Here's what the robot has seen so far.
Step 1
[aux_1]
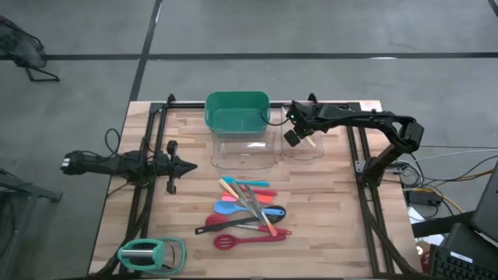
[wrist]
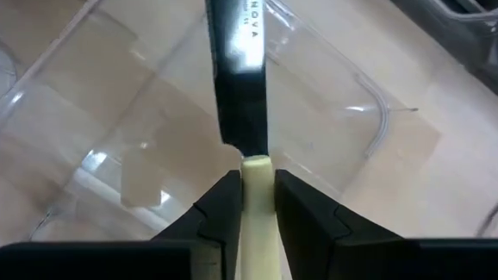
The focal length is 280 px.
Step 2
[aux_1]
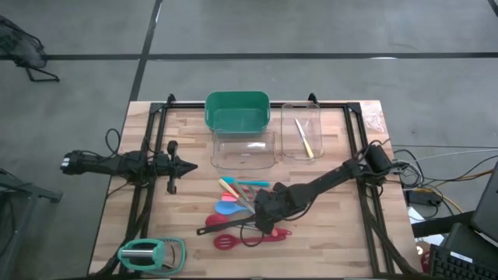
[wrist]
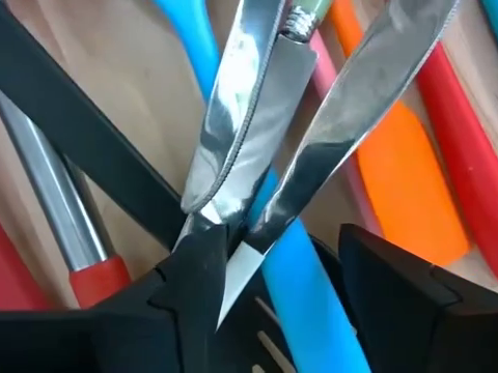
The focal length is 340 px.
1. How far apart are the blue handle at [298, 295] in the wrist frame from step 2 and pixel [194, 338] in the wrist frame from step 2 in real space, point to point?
4.2cm.
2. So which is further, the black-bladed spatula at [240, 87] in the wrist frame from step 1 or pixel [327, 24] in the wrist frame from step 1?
Pixel [327, 24] in the wrist frame from step 1.
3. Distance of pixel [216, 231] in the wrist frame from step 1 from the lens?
6.3cm.
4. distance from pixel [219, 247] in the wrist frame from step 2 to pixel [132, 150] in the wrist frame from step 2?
5.2cm.
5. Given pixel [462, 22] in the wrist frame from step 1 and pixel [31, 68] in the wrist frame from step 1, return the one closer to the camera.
Pixel [31, 68] in the wrist frame from step 1.
